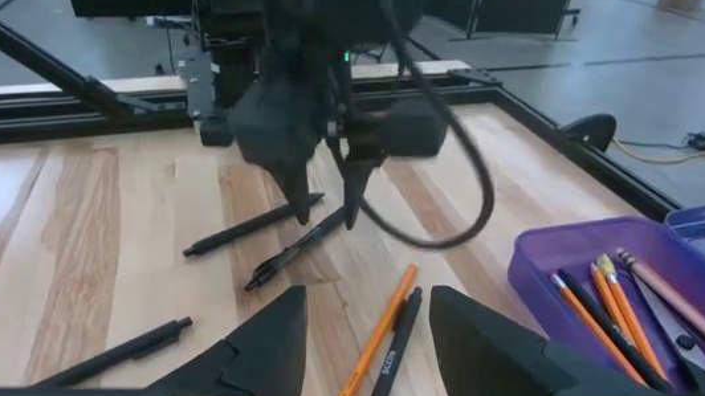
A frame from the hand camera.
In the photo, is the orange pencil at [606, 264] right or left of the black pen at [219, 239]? Right.
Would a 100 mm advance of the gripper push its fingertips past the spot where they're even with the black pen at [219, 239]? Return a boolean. False
